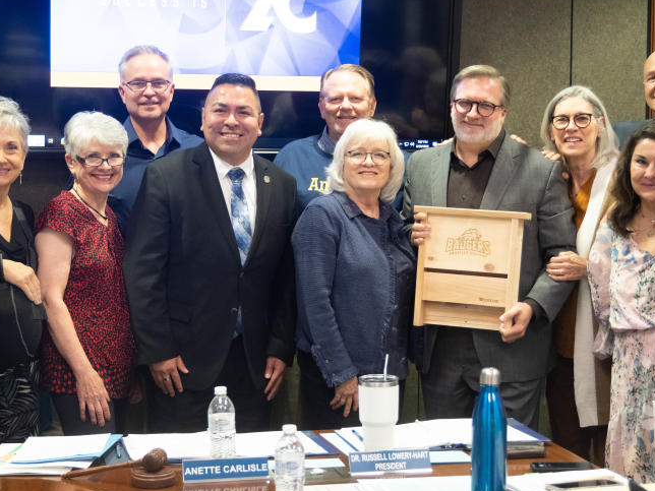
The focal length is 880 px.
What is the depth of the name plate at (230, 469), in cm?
196.2
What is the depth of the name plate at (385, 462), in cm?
204.7
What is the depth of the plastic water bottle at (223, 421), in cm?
210.2
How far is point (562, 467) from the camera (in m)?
2.070
